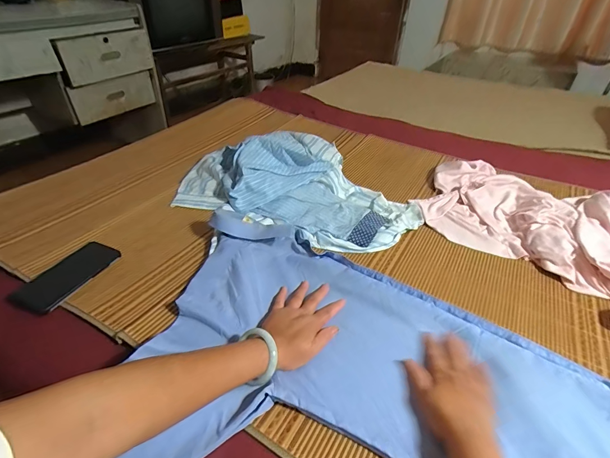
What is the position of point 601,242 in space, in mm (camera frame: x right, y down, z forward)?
(609, 28, 669)

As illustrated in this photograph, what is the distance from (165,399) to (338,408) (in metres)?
0.217

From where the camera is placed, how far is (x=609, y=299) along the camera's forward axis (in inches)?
24.41

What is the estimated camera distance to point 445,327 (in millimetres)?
532

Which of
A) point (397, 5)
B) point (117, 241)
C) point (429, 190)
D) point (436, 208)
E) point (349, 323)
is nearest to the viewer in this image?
point (349, 323)

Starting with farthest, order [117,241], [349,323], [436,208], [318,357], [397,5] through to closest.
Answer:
[397,5]
[436,208]
[117,241]
[349,323]
[318,357]

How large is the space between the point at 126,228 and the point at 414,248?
62.4cm

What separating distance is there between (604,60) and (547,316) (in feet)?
7.448

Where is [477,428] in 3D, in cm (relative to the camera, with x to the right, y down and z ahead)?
(20.1, 23.3, 38.1)

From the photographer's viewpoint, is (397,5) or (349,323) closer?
(349,323)

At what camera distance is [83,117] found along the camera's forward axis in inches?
59.12

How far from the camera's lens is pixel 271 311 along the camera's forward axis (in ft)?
1.758

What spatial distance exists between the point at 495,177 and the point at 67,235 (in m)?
1.036

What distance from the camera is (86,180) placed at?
2.750 ft

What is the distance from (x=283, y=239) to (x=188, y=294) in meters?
0.205

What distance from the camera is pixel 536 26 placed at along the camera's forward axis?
6.796 ft

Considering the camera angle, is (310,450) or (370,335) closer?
(310,450)

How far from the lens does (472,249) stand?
0.717 meters

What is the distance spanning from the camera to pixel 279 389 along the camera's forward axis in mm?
429

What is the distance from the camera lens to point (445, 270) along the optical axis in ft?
2.235

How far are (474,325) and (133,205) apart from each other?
74.9 centimetres

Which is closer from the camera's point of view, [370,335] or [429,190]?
[370,335]

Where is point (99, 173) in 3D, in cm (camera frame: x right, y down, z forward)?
(-54.5, -14.6, 85.9)
